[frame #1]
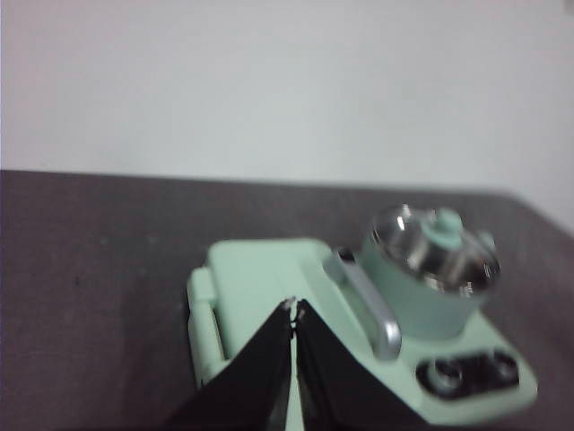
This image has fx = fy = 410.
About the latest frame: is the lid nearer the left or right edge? right
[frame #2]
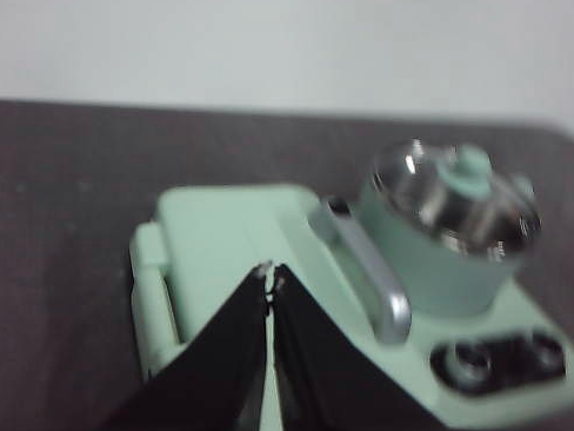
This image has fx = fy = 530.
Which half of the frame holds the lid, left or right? right
